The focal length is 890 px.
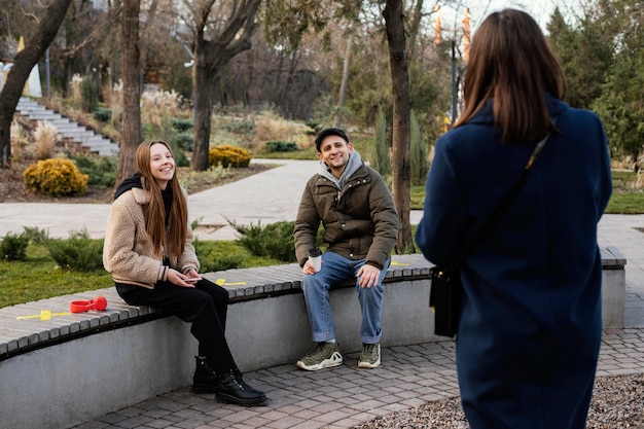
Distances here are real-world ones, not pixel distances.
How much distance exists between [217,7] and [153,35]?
4261 mm

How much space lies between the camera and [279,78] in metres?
60.4

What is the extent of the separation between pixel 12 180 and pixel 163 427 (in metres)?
15.2

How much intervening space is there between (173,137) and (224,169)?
218 centimetres

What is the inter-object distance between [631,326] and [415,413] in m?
2.71

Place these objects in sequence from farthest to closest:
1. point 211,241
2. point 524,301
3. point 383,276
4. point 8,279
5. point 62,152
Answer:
1. point 62,152
2. point 211,241
3. point 8,279
4. point 383,276
5. point 524,301

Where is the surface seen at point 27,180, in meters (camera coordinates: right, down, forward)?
(-5.65, -0.65, 16.98)

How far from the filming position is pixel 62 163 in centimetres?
1745

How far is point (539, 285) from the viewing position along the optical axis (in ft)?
7.63

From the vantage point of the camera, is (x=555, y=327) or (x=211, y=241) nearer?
(x=555, y=327)

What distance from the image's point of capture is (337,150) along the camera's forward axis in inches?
218

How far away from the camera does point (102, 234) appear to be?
11531 mm

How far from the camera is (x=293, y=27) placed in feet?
28.0

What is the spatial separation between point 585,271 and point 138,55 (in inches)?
534

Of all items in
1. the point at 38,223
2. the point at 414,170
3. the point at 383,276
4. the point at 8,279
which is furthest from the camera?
the point at 414,170

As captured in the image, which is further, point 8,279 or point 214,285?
point 8,279

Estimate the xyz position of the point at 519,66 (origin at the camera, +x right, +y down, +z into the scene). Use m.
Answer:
(0.51, -0.39, 2.30)

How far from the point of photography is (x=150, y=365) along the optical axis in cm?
485

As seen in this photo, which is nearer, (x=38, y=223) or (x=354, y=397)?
(x=354, y=397)

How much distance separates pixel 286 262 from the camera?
8.25 m

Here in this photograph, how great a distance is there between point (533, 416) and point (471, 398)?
0.17 metres

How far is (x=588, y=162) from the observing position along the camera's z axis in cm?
235

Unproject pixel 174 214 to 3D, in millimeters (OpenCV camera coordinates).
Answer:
(-829, 0, 4973)
